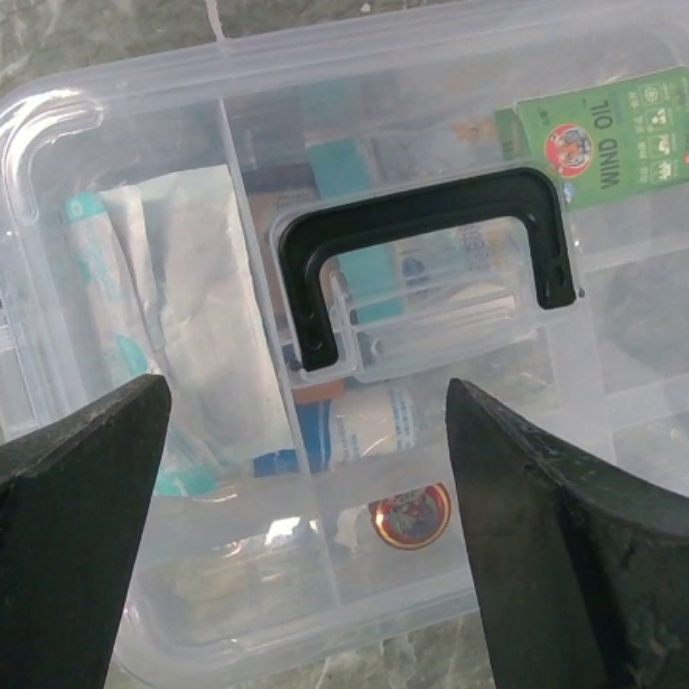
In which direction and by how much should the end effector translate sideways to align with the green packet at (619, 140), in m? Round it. Around 0.08 metres right.
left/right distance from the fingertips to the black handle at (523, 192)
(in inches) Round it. Something like 2 inches right.
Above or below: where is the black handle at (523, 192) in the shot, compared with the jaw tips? The black handle at (523, 192) appears above the jaw tips in the shot.
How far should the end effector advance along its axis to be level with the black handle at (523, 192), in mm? Close to 52 millimetres.
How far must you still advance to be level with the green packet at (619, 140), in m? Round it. The green packet at (619, 140) is 0.07 metres ahead.
